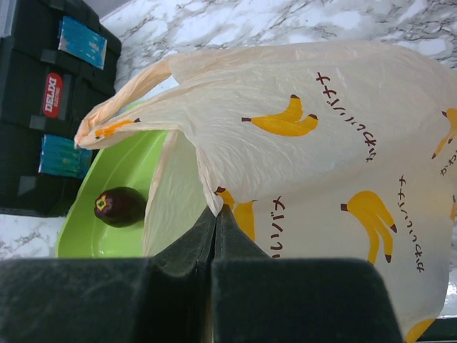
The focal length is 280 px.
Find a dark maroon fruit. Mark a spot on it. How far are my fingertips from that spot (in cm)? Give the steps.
Where the fingertips would meet: at (218, 210), depth: about 14.9 cm
Dark maroon fruit: at (119, 206), depth: about 46.9 cm
Ahead = object depth - fingertip depth = 46.9 - 14.9 = 32.0 cm
Right of the fingertips: about -18.0 cm
Down from the fingertips: about 3.7 cm
Distance = sqrt(ahead^2 + right^2 + down^2) = sqrt(32.0^2 + (-18.0)^2 + 3.7^2) = 36.9 cm
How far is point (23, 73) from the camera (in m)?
0.450
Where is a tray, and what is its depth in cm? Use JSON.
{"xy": [127, 163], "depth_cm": 53.6}
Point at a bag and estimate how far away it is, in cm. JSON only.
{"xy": [323, 141], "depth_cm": 18.9}
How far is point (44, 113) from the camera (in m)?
0.469
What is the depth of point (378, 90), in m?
0.223
